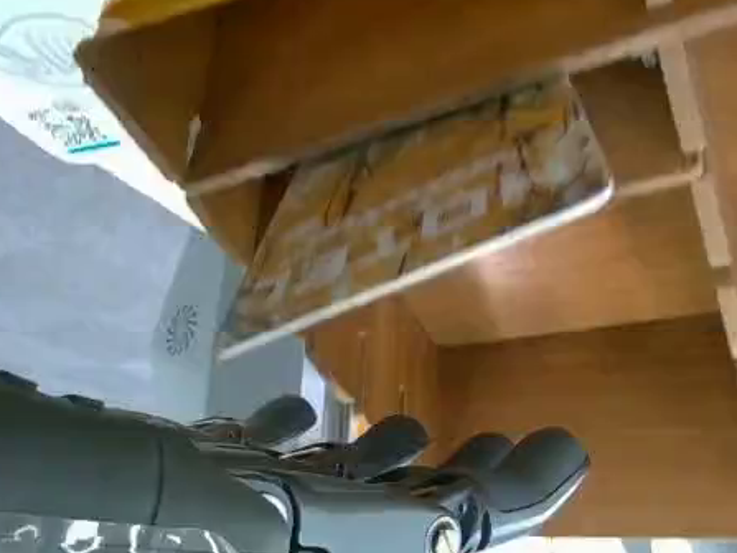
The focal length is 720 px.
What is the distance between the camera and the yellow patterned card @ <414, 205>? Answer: Close to 9.5 centimeters.
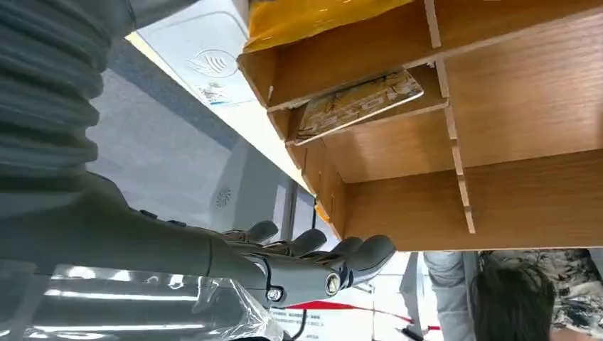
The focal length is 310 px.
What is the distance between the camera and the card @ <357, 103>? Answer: Close to 13.0 centimeters.
